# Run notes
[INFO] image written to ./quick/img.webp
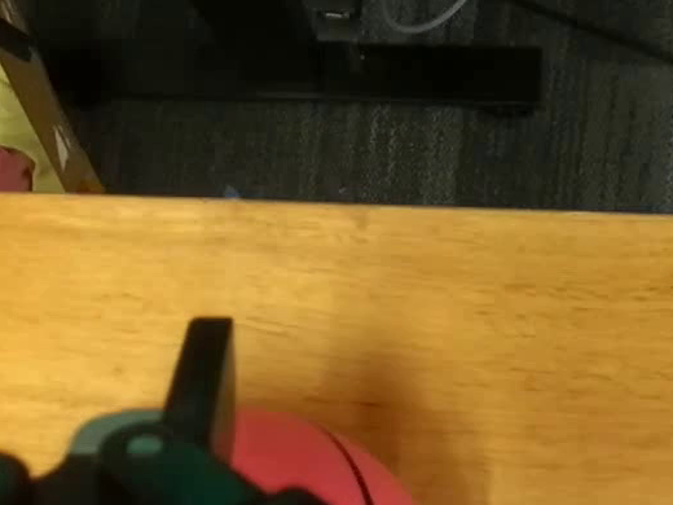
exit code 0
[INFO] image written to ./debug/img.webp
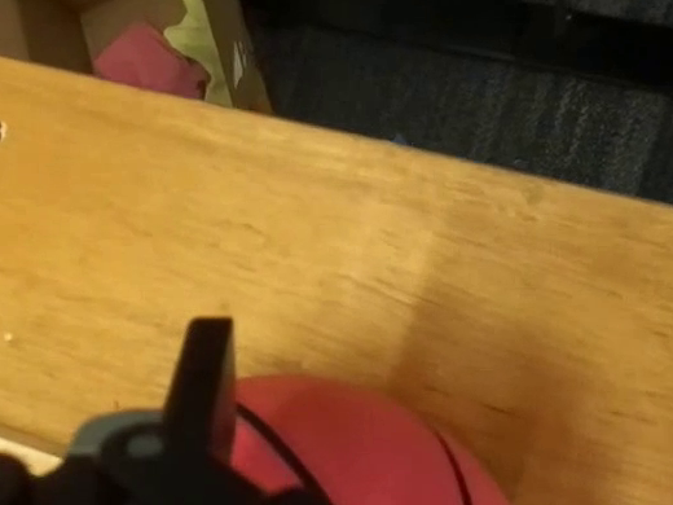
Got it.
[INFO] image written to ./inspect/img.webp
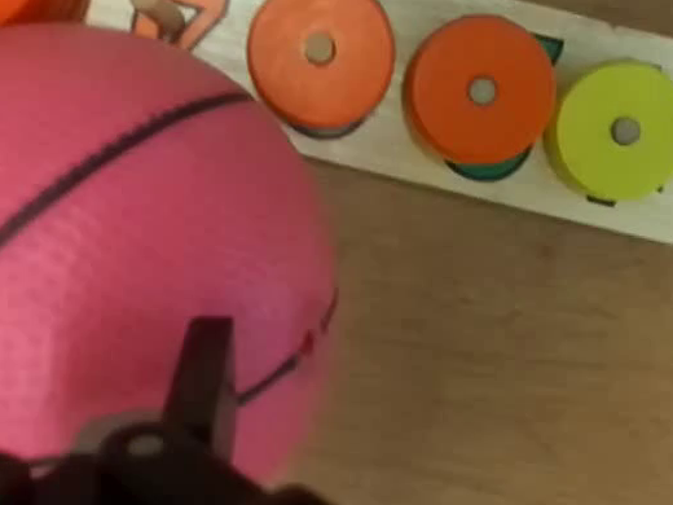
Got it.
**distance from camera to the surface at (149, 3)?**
Estimated at 24.8 cm.

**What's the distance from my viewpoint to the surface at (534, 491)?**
Roughly 28.4 cm.

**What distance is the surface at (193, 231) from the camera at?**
It's roughly 16.5 cm from the lens.

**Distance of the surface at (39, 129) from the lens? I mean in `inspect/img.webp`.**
Depth: 16.0 cm.

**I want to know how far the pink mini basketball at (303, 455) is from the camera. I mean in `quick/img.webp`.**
Estimated at 23.8 cm.

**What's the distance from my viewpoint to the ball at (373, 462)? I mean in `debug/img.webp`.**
The depth is 19.0 cm.

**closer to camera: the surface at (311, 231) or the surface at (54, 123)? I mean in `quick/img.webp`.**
the surface at (311, 231)

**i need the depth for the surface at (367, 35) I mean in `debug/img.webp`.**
Close to 116.3 cm.

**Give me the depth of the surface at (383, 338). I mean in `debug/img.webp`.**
Depth: 27.7 cm.

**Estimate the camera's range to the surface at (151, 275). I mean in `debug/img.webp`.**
The surface at (151, 275) sits about 29.5 cm away.

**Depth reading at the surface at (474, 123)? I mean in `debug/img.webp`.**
The camera is 115.1 cm from the surface at (474, 123).

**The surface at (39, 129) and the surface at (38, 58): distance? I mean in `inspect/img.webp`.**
Around 1.8 cm.

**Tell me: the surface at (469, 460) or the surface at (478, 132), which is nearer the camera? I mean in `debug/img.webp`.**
The surface at (469, 460).

